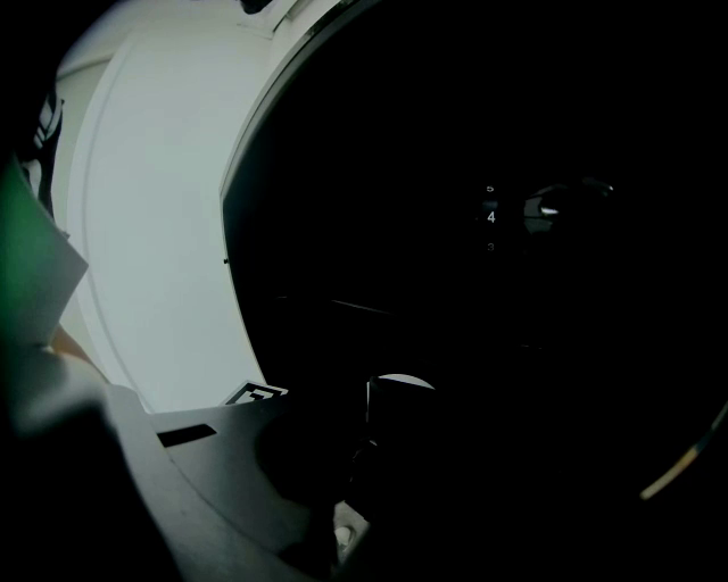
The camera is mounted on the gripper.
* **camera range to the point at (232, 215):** 179 mm
